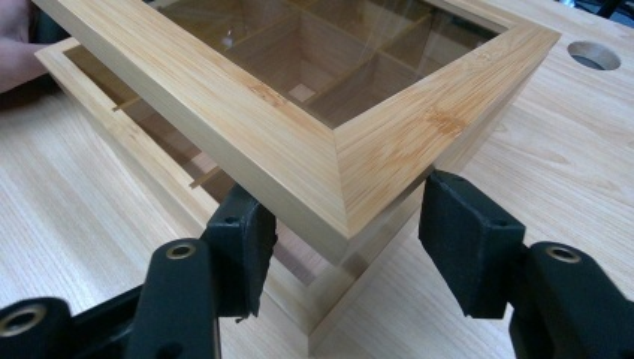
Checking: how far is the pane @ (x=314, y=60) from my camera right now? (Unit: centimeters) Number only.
24.8
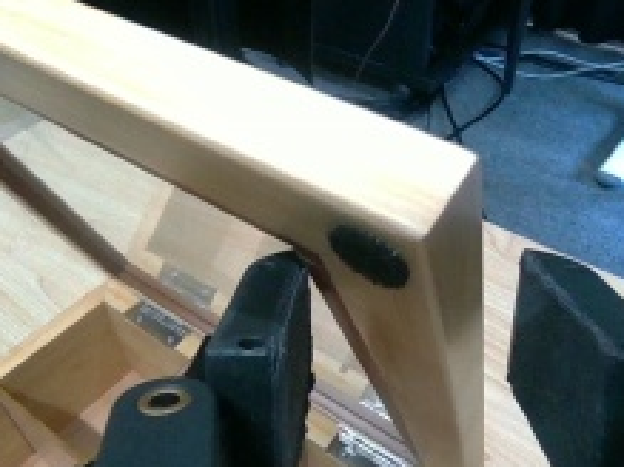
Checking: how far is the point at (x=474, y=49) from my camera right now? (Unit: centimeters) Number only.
182.0
